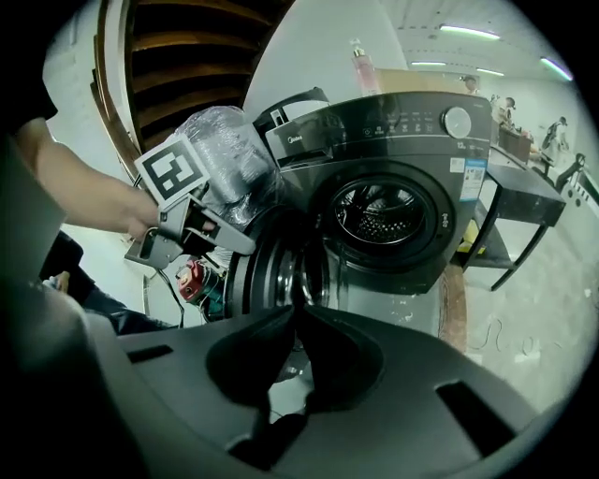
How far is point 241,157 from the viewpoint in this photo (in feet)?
1.83

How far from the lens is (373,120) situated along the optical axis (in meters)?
0.22

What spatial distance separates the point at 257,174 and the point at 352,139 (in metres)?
0.51

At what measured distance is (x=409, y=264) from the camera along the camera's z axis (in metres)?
0.48

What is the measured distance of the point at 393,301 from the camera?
0.63 meters

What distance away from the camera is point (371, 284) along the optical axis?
0.68 metres

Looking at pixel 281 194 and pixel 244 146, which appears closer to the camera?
pixel 244 146

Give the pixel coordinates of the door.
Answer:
[275,267]

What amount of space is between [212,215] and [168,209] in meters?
0.05

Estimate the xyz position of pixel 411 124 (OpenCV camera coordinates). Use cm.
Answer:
(22.8, -22.9, 19.3)

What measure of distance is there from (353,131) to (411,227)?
43.5cm

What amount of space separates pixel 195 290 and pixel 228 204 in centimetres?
63.2

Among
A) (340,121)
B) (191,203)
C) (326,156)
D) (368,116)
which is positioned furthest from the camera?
(326,156)

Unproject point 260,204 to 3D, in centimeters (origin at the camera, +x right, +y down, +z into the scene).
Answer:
(-18.9, -16.3, 66.9)

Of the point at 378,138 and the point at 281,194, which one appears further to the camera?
the point at 281,194

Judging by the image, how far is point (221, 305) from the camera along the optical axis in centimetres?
89.3

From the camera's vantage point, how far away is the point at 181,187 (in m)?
0.12

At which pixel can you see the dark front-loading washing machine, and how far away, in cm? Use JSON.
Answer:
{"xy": [393, 139], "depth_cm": 23.3}

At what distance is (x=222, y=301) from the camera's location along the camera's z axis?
905 millimetres
